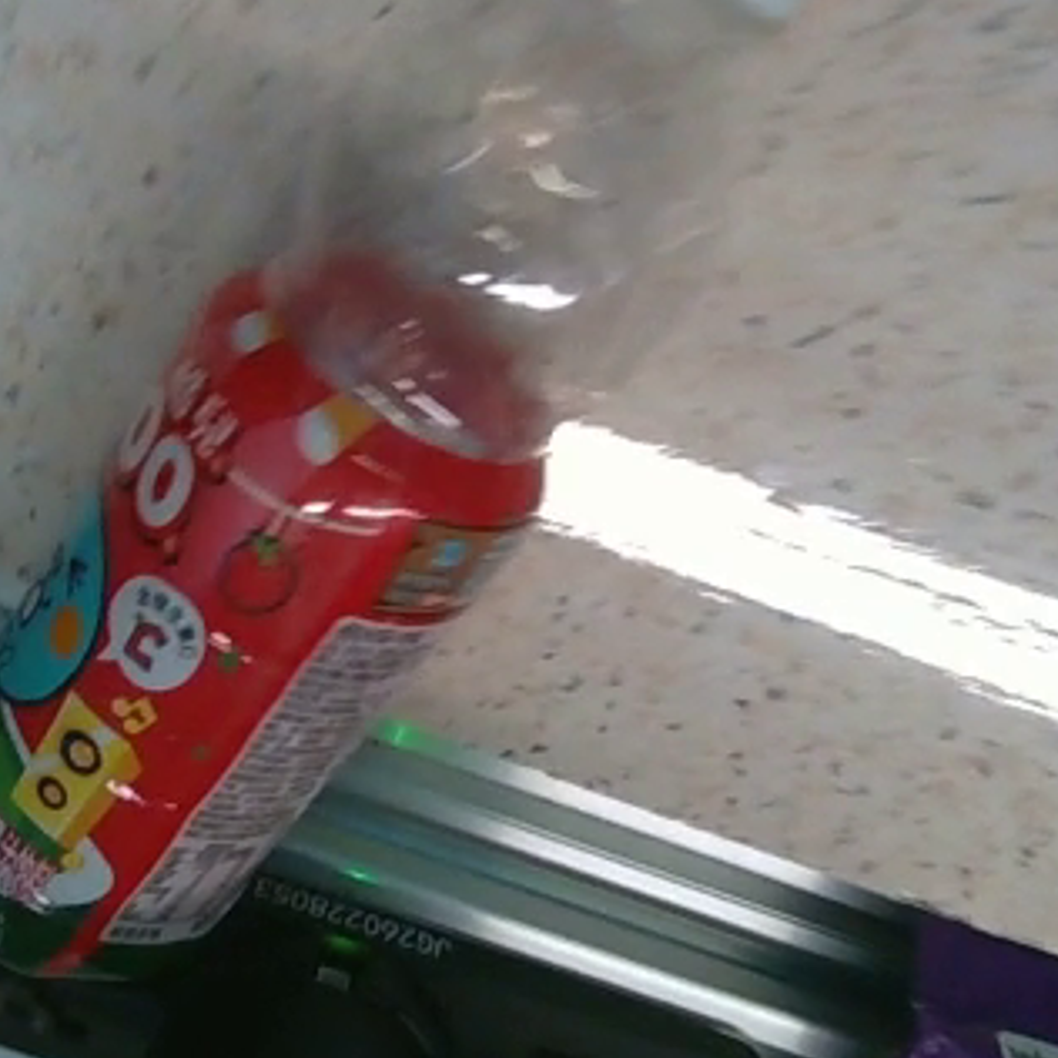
Q1. I'm wondering whether the label near (x=276, y=550) is less wide than 7.2 centimetres. Answer yes or no.
A1. Yes.

Q2. Report the depth value at the bottle near (x=319, y=483). No need to be exact. Spell it out.
A2. Eighteen centimetres.

